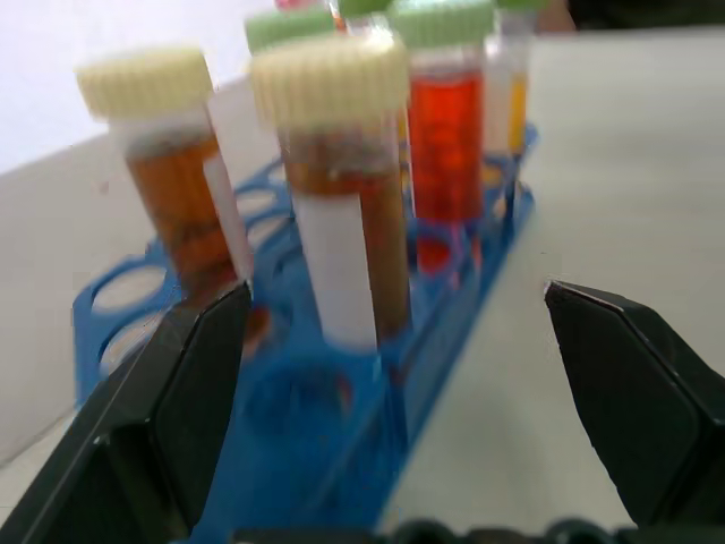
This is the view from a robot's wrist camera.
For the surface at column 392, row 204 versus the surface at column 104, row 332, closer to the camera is the surface at column 392, row 204.
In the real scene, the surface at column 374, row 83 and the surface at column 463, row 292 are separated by 105 mm, point to point.
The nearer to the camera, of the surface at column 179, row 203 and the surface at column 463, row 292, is the surface at column 179, row 203.
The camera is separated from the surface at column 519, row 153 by 231 mm.
